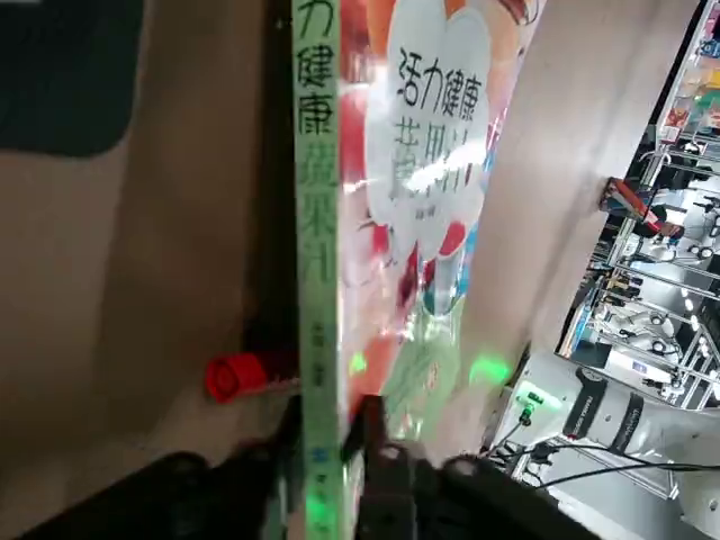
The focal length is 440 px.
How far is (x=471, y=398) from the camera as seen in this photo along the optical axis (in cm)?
55.2

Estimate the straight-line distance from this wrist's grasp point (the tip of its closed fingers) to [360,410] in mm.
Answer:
17

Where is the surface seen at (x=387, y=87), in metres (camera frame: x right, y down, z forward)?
(0.007, -0.053, 0.122)

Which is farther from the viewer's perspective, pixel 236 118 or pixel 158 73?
pixel 236 118

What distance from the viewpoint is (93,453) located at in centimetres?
11.9

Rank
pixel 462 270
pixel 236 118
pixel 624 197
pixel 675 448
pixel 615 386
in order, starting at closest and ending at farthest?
pixel 236 118 < pixel 462 270 < pixel 675 448 < pixel 615 386 < pixel 624 197

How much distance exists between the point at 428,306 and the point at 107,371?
0.128 metres

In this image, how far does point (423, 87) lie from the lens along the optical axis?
14.0cm

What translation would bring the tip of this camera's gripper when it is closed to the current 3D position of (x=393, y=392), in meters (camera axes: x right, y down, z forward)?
(0.021, -0.004, 0.021)

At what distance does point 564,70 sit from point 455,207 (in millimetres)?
258

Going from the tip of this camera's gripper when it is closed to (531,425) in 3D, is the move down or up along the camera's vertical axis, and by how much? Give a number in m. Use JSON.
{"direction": "down", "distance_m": 0.227}

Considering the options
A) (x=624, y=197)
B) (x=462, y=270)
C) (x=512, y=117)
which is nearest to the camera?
(x=462, y=270)

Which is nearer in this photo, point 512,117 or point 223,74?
point 223,74

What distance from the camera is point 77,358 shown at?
0.105 m

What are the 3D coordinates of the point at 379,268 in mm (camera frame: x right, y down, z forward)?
(6, -3, 140)

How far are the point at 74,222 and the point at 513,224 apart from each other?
377 mm

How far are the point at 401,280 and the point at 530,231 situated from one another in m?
0.368

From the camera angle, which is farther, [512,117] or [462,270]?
[512,117]

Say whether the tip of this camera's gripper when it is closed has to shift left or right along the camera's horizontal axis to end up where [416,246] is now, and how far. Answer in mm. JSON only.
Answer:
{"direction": "right", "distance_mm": 29}

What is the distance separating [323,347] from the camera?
0.122 m

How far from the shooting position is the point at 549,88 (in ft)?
1.147

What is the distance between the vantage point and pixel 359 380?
0.140 m

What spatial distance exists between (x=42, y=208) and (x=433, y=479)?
10.6cm

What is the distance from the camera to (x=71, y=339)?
10.3 cm

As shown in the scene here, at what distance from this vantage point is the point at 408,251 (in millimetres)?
160

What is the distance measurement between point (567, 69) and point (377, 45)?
0.334 meters

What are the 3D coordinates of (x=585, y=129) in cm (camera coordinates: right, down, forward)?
(27.5, -18.0, 53.3)
